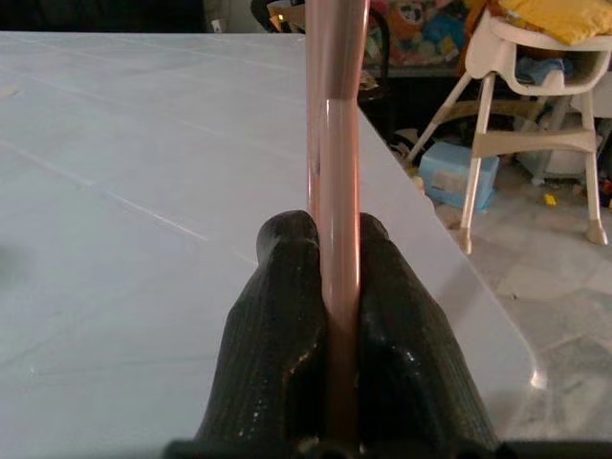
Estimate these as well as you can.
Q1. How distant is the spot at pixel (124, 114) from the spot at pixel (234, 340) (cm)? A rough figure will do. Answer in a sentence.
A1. The estimated distance from the spot at pixel (124, 114) to the spot at pixel (234, 340) is 39 cm.

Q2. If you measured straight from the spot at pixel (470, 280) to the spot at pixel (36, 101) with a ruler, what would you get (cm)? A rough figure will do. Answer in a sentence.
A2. The spot at pixel (36, 101) lies at a distance from the spot at pixel (470, 280) of about 45 cm.

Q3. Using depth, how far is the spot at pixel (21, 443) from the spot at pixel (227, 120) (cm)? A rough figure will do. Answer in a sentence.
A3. The spot at pixel (227, 120) lies at a distance from the spot at pixel (21, 443) of about 30 cm.

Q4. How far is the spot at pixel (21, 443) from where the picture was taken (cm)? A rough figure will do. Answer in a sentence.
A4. The spot at pixel (21, 443) has a depth from the camera of 13 cm.

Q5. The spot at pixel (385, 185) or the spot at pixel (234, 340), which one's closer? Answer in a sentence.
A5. Comparing the spot at pixel (234, 340) and the spot at pixel (385, 185), the smaller distance from the camera belongs to the spot at pixel (234, 340).

